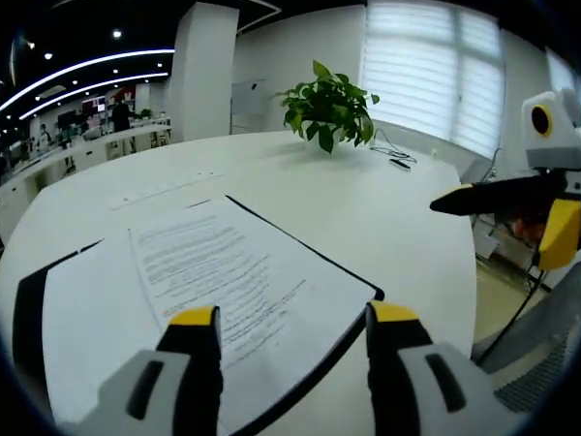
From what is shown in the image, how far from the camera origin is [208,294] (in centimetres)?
17.3

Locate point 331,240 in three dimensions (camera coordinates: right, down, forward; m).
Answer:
(0.058, 0.032, 0.284)

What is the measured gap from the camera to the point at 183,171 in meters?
0.495

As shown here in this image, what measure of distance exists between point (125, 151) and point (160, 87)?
346.3 centimetres

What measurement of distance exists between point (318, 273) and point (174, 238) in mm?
186

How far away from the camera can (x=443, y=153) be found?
161.4 centimetres

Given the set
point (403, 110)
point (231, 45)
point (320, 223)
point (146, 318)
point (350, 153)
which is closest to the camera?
point (146, 318)

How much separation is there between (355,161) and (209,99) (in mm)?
2475

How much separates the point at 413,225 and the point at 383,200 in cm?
10.7

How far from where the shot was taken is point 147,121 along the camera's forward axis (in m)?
3.530

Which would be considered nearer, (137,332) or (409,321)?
(409,321)

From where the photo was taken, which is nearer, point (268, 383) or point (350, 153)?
point (268, 383)

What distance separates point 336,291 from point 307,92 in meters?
0.748

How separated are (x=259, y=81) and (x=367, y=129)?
107.24 inches

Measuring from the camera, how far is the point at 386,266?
23.9 centimetres

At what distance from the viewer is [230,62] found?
2167 millimetres

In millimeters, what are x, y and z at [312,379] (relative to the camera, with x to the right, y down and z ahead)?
(16, 125, 121)

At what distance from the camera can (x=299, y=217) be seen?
332 millimetres

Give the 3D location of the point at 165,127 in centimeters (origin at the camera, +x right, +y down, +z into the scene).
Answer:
(-143.9, -102.3, 183.9)

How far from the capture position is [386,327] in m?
0.076

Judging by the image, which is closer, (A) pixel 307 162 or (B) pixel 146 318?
(B) pixel 146 318

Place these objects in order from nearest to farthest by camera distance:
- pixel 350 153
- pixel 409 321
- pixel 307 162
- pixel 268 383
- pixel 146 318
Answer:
pixel 409 321 < pixel 268 383 < pixel 146 318 < pixel 307 162 < pixel 350 153

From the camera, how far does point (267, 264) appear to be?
21.7 cm
